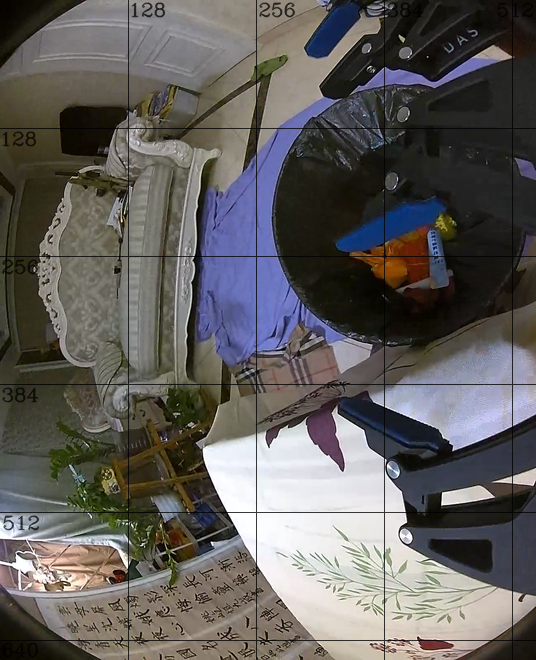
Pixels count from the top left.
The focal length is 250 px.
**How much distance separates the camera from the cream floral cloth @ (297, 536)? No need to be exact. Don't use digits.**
twenty-one centimetres

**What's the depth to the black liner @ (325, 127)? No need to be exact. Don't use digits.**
twenty-two centimetres

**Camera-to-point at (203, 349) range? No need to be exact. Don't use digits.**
one hundred sixty centimetres

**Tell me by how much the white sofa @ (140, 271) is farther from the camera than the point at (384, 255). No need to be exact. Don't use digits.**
ninety-three centimetres

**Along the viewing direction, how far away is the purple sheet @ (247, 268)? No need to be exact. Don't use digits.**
one hundred twenty centimetres

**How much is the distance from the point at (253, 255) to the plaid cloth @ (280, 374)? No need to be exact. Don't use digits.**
fifty-six centimetres

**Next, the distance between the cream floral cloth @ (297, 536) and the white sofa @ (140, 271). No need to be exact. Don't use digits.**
one hundred forty centimetres

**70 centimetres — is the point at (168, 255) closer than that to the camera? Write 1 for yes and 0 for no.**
0

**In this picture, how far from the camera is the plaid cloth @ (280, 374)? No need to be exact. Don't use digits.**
one hundred eleven centimetres

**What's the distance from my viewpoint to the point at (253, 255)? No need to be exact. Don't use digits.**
one hundred sixteen centimetres

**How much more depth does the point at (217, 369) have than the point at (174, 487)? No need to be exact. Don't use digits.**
forty-eight centimetres

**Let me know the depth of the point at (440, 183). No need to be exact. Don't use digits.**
five centimetres

